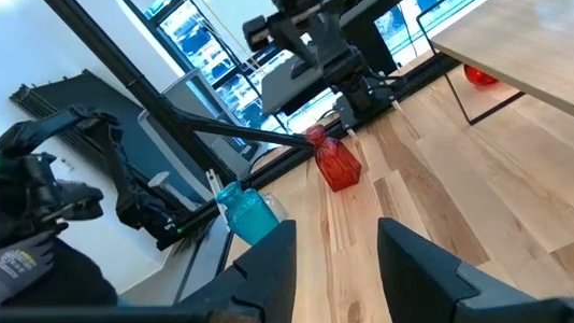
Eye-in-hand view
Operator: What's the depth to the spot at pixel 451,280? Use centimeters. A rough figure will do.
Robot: Roughly 6 cm.
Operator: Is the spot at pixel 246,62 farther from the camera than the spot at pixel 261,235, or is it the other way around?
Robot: The spot at pixel 246,62 is deeper.
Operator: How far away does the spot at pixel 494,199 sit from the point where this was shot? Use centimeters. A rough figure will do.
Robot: The depth is 38 cm.
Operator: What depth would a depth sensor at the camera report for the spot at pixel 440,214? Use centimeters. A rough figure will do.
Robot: Depth: 41 cm.
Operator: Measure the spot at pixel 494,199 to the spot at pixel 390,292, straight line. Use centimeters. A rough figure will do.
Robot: About 35 cm, straight-line.
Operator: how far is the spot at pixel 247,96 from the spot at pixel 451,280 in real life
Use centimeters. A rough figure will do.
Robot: Estimated: 360 cm.
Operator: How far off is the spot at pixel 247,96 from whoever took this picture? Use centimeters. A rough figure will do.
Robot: The spot at pixel 247,96 sits about 358 cm away.
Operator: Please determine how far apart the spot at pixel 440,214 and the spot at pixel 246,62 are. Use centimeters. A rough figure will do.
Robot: About 320 cm apart.
